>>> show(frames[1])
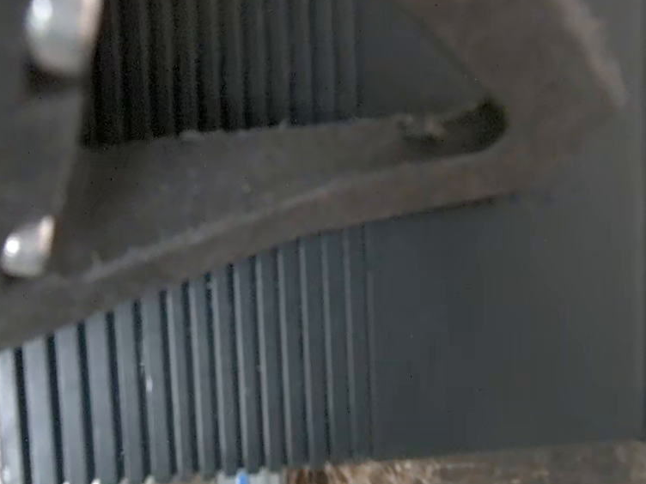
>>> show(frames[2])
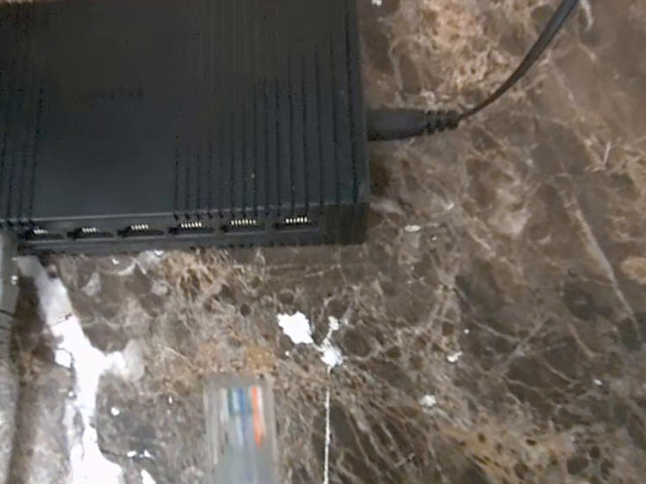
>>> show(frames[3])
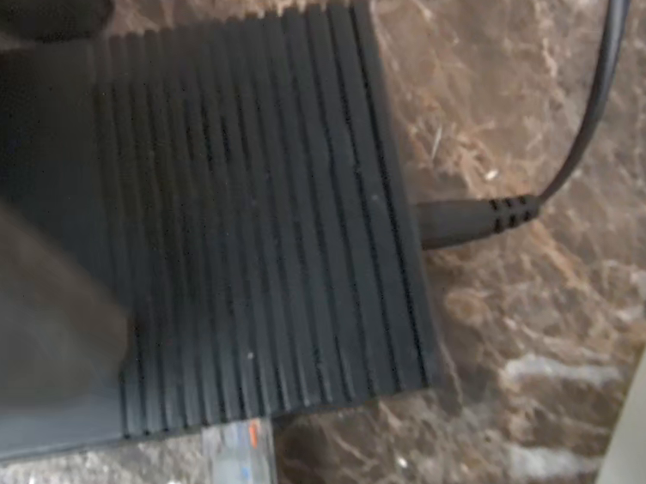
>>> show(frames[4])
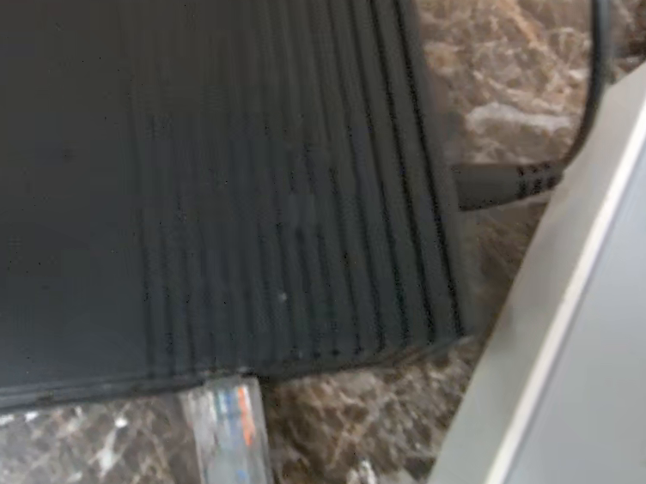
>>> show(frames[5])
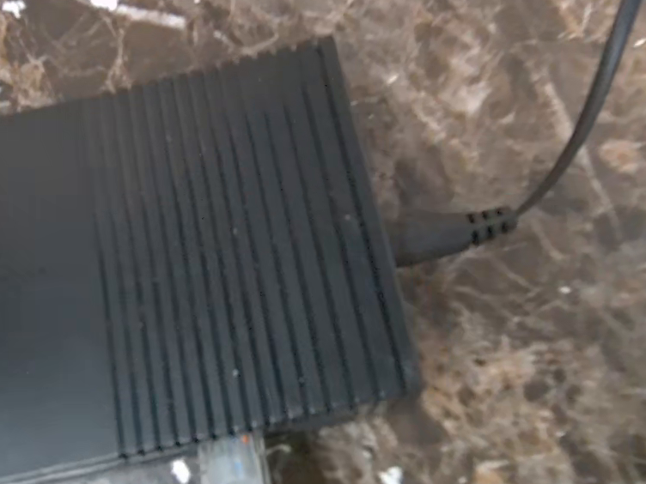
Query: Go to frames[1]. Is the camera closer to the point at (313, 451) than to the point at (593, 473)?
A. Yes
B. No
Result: A
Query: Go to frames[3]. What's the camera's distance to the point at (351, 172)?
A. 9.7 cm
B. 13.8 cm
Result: A
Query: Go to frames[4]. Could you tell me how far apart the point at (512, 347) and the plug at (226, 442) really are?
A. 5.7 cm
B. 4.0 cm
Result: A
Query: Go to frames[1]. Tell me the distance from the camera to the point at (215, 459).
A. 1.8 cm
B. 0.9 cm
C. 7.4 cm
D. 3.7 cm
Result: C
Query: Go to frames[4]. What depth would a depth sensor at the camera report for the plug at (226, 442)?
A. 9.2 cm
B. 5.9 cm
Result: A
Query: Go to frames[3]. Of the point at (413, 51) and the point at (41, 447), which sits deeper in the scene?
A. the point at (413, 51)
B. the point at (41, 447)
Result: A
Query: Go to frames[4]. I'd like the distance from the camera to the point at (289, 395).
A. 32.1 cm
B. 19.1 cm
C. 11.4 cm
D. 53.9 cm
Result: C
